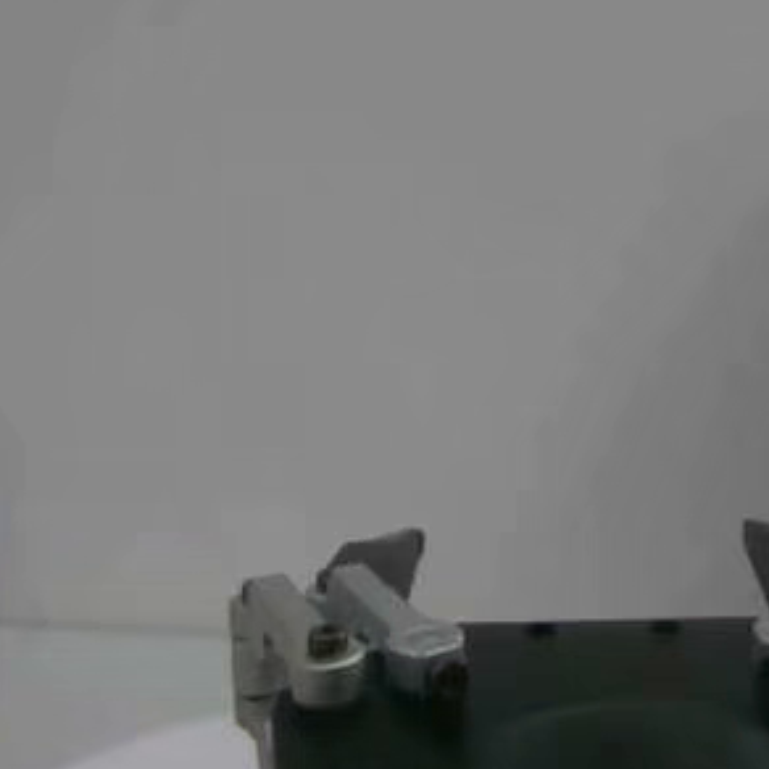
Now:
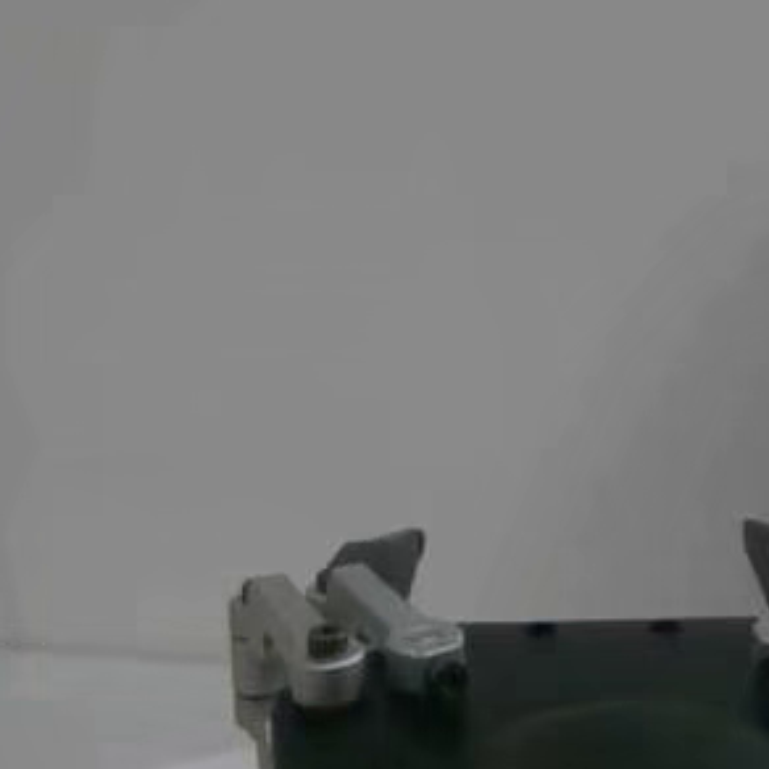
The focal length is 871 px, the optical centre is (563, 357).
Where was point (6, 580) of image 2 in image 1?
[22, 561]
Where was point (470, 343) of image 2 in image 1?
[463, 322]
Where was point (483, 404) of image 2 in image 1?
[478, 380]
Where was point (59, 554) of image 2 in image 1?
[72, 535]
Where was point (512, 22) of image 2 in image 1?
[496, 6]
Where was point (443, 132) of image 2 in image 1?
[432, 117]
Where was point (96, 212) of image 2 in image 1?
[96, 202]
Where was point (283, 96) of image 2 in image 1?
[274, 85]
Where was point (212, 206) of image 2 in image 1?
[208, 194]
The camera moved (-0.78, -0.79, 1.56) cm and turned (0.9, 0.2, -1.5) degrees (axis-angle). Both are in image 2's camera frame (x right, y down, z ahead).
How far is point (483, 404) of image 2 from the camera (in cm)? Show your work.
Match in image 1: (478, 380)
Lens distortion: small
Without the rotation = (478, 380) rotated by (-0.9, -0.2, 1.5) degrees = (474, 391)
Disparity in y = 391 - 404 = -13 px
Pixels from centre = 391 - 357 = 34 px
Depth = (focal length * move down - pixels from centre * move ahead) / disparity = (871 * (-0.79) - 34 * 1.56) / (-13) = (-688.09 - 53.04) / (-13) = -741.13 / (-13) = 57.0 cm
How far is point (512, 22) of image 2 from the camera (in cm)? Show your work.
Match in image 1: (496, 6)
Lens distortion: small
Without the rotation = (496, 6) rotated by (-0.9, -0.2, 1.5) degrees = (502, 20)
Disparity in x = 502 - 512 = -10 px
Pixels from centre = 502 - 563 = -61 px
Depth = (focal length * move right - pixels from centre * move ahead) / disparity = (871 * (-0.78) - (-61) * 1.56) / (-10) = (-679.38 - (-95.16)) / (-10) = -584.22 / (-10) = 58.4 cm
